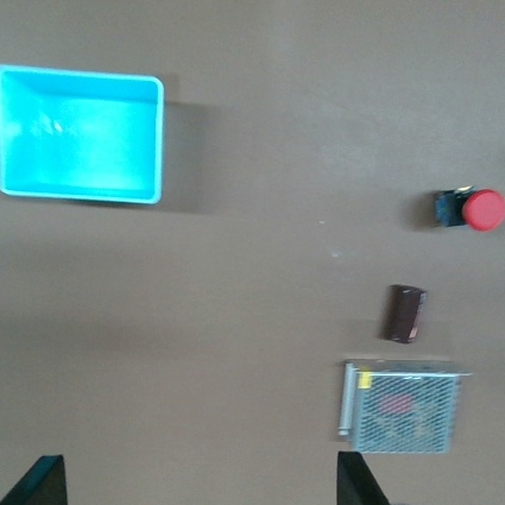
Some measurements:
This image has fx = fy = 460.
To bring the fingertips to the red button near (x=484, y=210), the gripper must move 9.7 inches to the right, 4.5 inches up and 10.9 inches forward.
